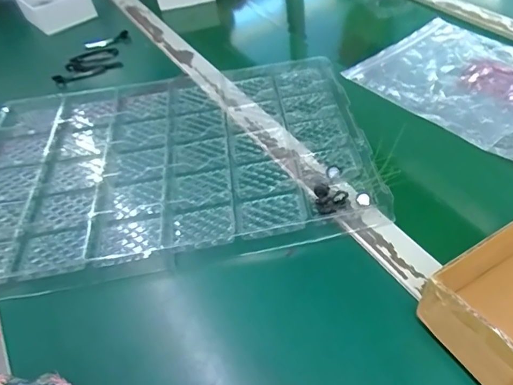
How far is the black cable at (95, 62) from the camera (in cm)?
66.8
